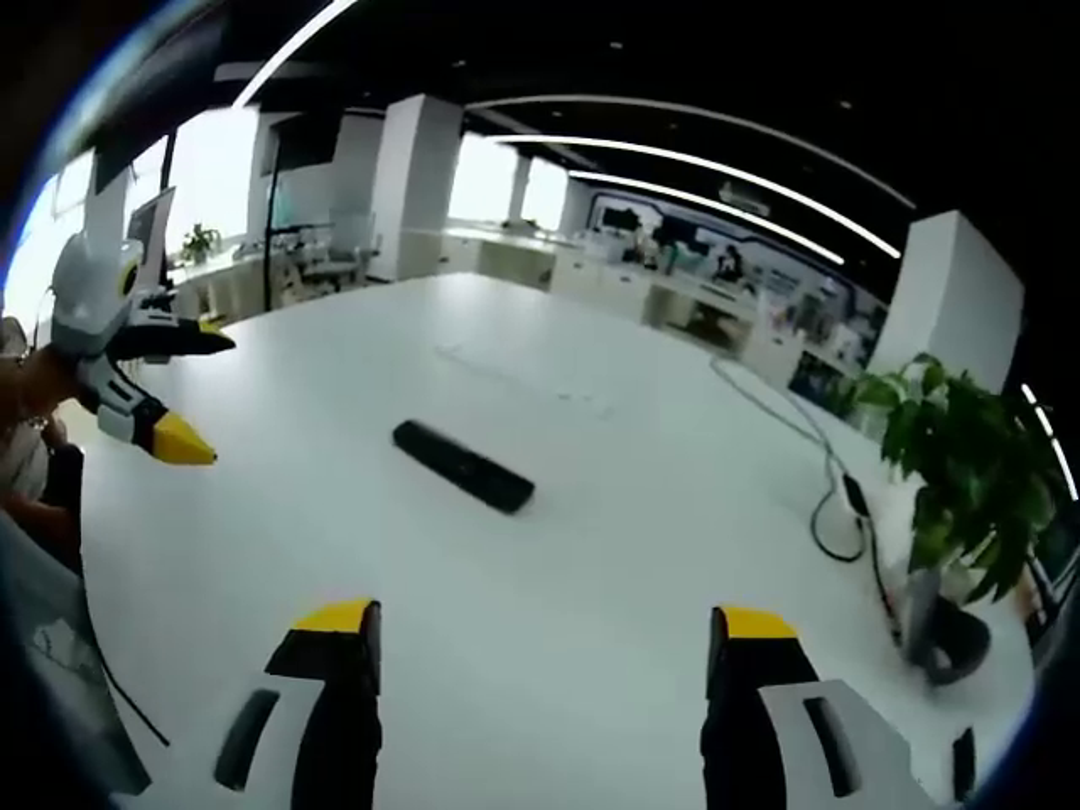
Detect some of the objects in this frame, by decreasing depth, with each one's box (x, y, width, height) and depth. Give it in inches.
black monitor: [662, 216, 37, 29]; 164.6 in
black monitor: [601, 208, 39, 23]; 154.8 in
black remote control: [392, 420, 143, 95]; 12.0 in

